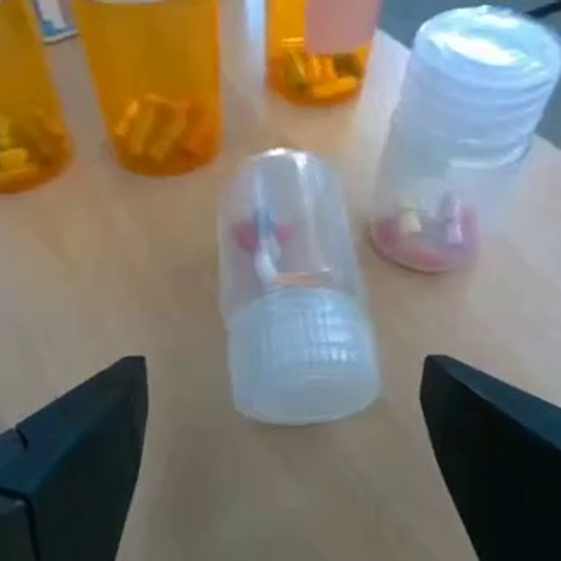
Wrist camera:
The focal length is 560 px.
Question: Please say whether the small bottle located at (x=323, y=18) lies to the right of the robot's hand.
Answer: yes

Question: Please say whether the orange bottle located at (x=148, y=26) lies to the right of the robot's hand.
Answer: no

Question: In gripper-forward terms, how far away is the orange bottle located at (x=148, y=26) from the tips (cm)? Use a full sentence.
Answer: The forward offset of the orange bottle located at (x=148, y=26) from the gripper's fingertips along the gripper's axis is 6.6 centimetres.

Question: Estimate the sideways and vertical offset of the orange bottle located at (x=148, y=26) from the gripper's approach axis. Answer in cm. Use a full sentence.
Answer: Aligning the claw with the orange bottle located at (x=148, y=26) in the end effector's frame takes 3.7 centimetres left and 7.0 centimetres up.

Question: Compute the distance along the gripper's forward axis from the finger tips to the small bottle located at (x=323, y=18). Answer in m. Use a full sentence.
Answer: The approach depth from the fingertips to the small bottle located at (x=323, y=18) is about 0.114 metres.

